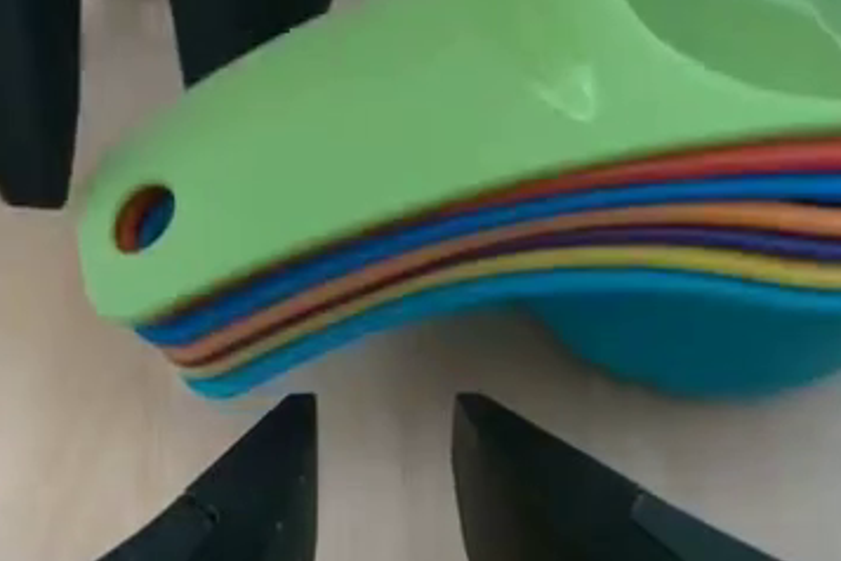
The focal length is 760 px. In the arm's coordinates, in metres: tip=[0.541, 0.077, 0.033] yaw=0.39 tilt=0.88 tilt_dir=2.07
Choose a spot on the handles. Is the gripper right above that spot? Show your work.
Handles: pixel (281, 272)
Spot straight below the gripper: (412, 501)
Error right in the picture ≈ -0.014 m
Error up in the picture ≈ 0.013 m
Picture right, in the arm's axes = (cos(yaw), sin(yaw)) = (cos(0.39), sin(0.39)) = (0.925, 0.380)
Picture up, in the arm's axes = (-sin(yaw), cos(yaw)) = (-0.380, 0.925)
Move = error right × picture right + error up × picture up = -0.014 × (0.925, 0.380) + 0.013 × (-0.380, 0.925) = (-0.018, 0.007) m
Target = tip + move = (0.541, 0.077) + (-0.018, 0.007) = (0.523, 0.084) m
Length of the move = √((-0.018)² + 0.007²) = 0.019 m
Lined up (within 0.02 m)? 0.019 < 0.02, so yes
